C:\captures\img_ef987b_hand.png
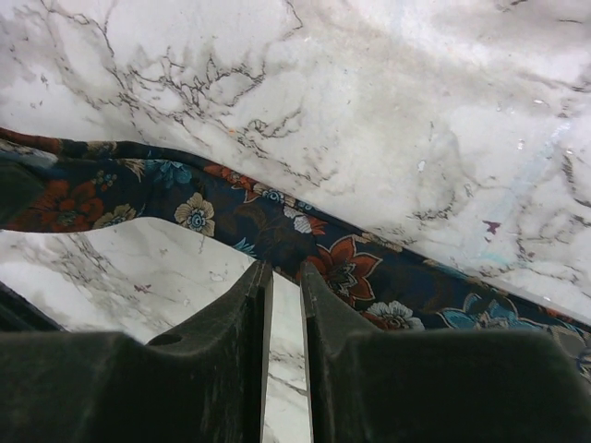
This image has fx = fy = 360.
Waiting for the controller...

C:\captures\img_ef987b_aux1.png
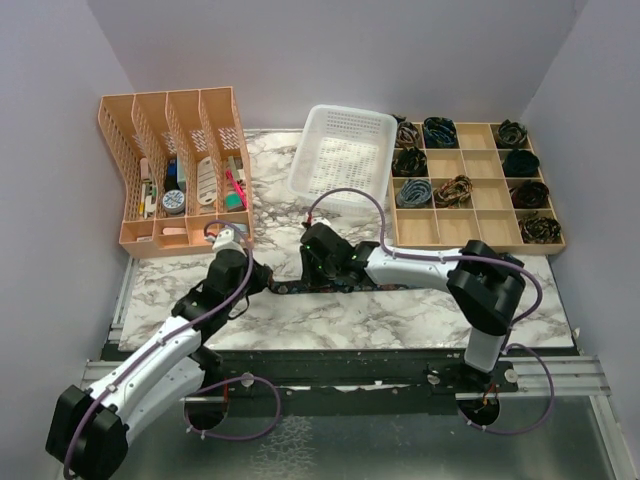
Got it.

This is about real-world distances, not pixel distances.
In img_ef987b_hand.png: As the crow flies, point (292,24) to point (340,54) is 2.6 cm.
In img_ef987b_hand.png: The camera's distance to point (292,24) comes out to 15.6 cm.
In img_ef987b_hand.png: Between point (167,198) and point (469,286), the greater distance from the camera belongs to point (167,198).
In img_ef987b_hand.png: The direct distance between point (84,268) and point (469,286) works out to 23.6 cm.
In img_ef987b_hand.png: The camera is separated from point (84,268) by 24.4 cm.
